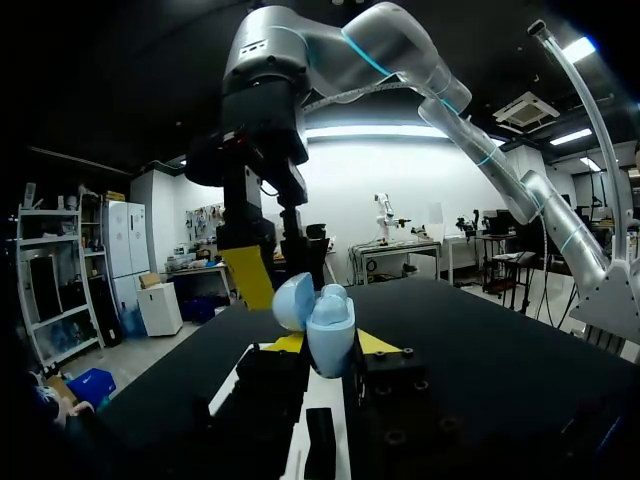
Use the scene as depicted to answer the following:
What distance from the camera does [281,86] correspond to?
13.2cm

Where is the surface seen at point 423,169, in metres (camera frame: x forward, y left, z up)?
(3.053, -1.450, 1.347)

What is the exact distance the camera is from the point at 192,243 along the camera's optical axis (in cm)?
306.1

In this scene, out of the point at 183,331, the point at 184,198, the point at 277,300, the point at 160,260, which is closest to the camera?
the point at 277,300

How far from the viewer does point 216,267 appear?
2.496 m

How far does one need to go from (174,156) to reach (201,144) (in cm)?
394.2

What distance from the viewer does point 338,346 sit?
8.9cm

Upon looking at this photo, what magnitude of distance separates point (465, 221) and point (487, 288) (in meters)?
1.037

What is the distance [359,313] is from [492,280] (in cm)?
276.4

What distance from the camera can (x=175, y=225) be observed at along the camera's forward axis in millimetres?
3061

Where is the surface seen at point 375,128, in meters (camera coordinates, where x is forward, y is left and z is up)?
(2.680, -0.597, 1.810)

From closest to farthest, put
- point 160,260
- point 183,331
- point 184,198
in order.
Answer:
point 183,331 < point 160,260 < point 184,198

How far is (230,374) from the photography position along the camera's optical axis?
0.778ft

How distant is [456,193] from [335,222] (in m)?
2.122

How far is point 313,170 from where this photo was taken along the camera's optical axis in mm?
3072

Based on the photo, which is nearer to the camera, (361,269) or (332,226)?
(361,269)

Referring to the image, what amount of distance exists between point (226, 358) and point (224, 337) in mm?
97

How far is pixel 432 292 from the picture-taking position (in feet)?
1.766

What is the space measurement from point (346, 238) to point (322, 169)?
3.702 ft

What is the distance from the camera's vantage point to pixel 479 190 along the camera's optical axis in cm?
305.1

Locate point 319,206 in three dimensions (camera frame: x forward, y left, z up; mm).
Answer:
(3072, 226, 671)

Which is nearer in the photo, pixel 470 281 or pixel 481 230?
pixel 481 230
